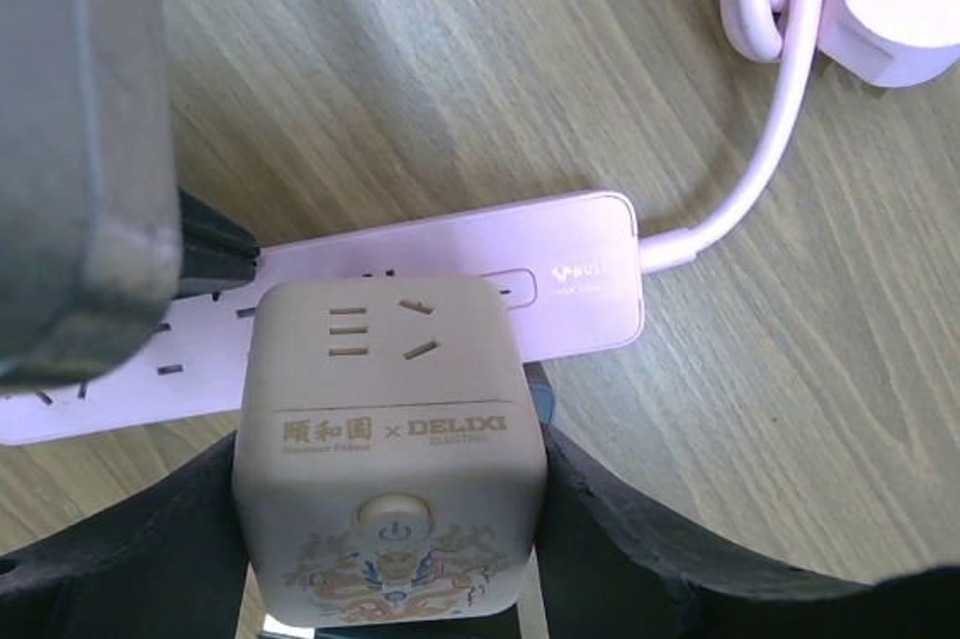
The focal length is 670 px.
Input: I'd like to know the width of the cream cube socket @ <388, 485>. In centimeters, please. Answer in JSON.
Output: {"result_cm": 5.5}
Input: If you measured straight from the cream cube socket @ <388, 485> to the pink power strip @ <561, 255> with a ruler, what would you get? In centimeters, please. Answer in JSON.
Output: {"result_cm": 9.4}
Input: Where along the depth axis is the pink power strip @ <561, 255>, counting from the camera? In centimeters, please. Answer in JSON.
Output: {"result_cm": 18.2}
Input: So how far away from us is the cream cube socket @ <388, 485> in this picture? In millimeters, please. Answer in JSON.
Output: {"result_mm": 115}
